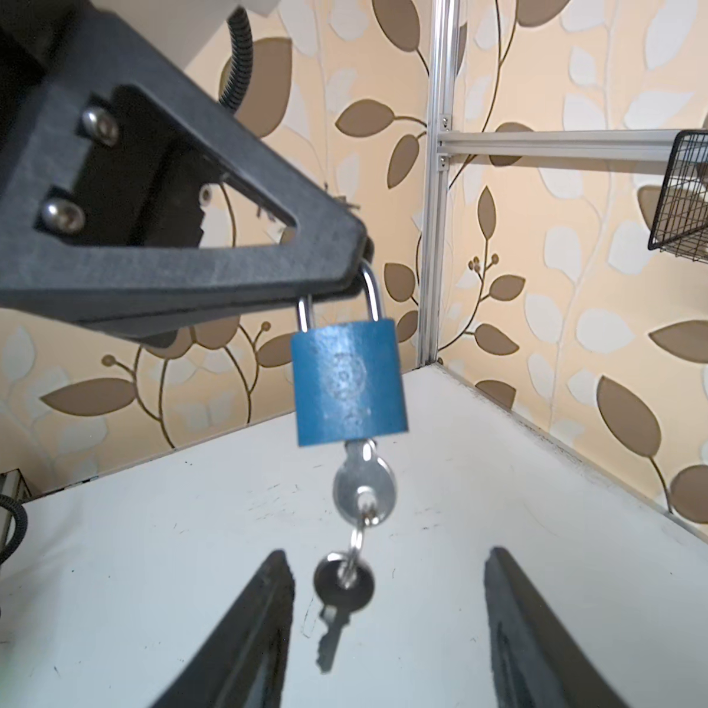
Compared to 2.8 cm, is the silver key seen at (365, 495) wider?
Answer: No.
What distance separates the silver key seen at (365, 495) from the camera? No need to be exact. Use a full sentence.
Answer: The silver key seen at (365, 495) lies at roughly 9 cm from the camera.
Measure how far the small blue padlock seen at (346, 357) and the silver key seen at (365, 495) are from each other. No need to be exact. Use a full sentence.
Answer: The straight-line distance between the small blue padlock seen at (346, 357) and the silver key seen at (365, 495) is 3 cm.
